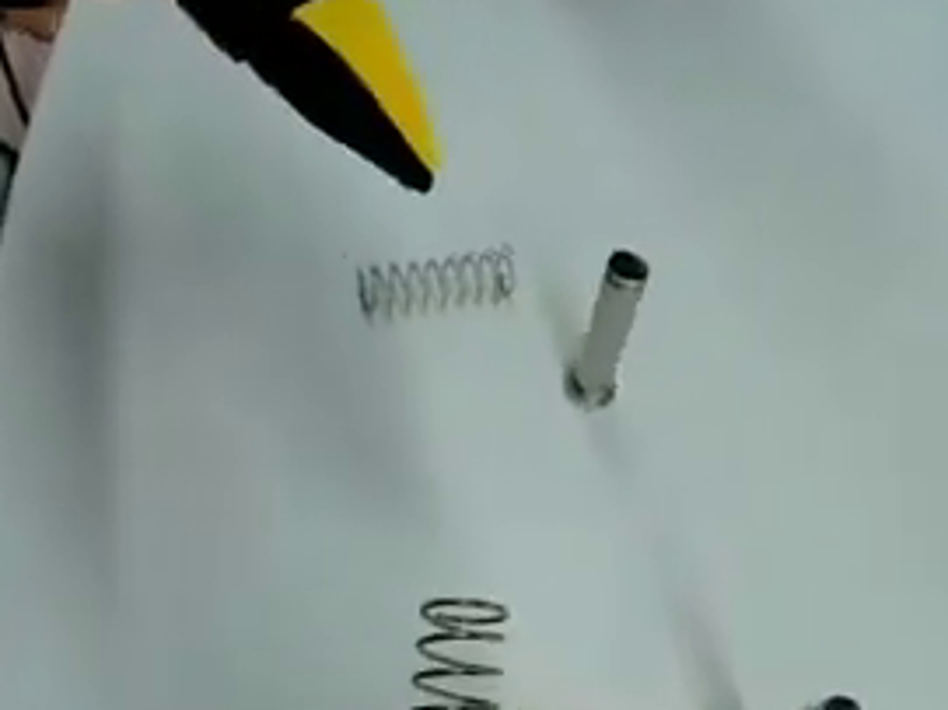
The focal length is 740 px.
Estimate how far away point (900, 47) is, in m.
0.377
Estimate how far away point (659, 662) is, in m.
0.186
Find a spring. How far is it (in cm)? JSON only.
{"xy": [456, 281], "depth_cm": 25.5}
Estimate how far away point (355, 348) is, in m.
0.240
